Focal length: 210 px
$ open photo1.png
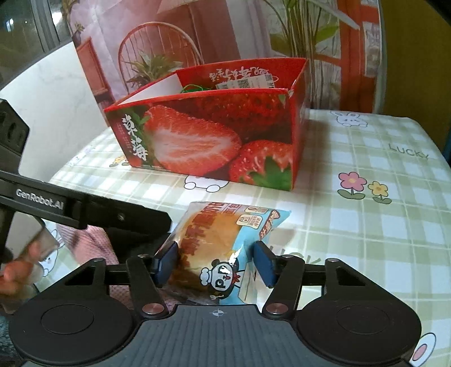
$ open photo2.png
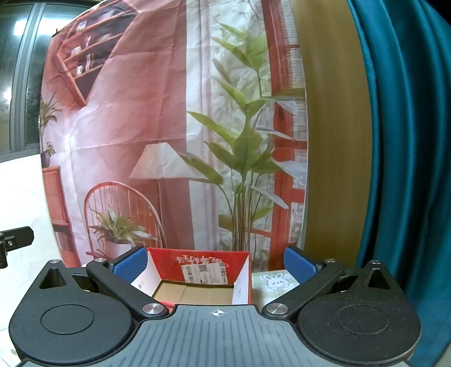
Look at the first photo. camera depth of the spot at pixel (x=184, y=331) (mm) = 48
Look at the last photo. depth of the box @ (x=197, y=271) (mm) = 641
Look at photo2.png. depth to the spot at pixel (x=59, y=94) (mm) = 757
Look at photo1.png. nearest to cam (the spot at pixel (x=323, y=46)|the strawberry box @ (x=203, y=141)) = strawberry box @ (x=203, y=141)
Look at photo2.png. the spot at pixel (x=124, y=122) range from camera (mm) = 732
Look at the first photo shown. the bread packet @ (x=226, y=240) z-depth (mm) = 128
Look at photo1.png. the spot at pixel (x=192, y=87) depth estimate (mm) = 483
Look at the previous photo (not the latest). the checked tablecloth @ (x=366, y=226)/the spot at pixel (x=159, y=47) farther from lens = spot at pixel (x=159, y=47)
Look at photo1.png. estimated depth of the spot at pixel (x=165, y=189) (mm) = 338
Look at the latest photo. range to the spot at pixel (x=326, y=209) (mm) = 728
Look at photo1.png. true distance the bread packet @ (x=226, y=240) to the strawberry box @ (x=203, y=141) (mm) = 182
